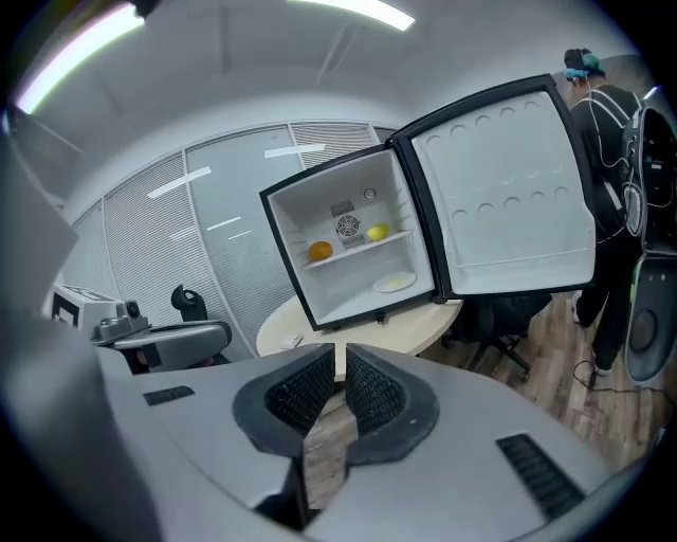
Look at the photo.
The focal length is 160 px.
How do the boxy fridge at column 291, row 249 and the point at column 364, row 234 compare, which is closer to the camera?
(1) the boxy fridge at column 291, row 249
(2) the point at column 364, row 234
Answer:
1
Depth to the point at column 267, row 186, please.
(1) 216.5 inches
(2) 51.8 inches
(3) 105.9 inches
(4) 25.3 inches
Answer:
2
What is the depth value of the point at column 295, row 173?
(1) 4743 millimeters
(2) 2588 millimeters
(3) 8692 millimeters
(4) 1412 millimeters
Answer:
4
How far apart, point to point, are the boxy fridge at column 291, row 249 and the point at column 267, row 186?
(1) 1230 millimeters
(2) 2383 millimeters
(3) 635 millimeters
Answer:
1
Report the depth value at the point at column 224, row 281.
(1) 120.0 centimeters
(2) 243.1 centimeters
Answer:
1
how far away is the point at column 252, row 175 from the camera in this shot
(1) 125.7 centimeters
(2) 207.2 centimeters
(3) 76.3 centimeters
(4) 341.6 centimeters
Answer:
1
